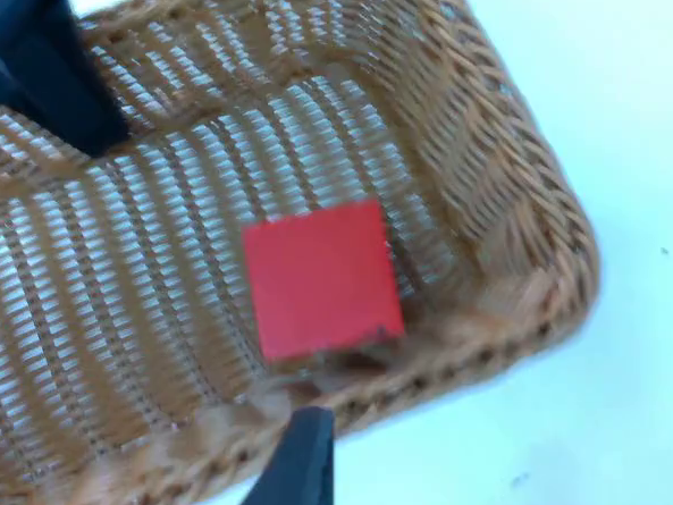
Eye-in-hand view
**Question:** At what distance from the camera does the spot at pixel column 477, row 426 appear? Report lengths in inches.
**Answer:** Roughly 16.5in.

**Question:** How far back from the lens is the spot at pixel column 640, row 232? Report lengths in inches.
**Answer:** Roughly 17.8in.

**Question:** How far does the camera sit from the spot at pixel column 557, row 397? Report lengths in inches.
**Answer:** Roughly 16.6in.

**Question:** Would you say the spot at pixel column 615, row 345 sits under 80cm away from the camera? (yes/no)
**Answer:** Yes.

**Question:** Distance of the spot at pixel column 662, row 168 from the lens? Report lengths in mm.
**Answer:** Roughly 465mm.

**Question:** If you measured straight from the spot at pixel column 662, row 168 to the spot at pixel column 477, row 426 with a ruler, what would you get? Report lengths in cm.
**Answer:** Roughly 21.2cm.

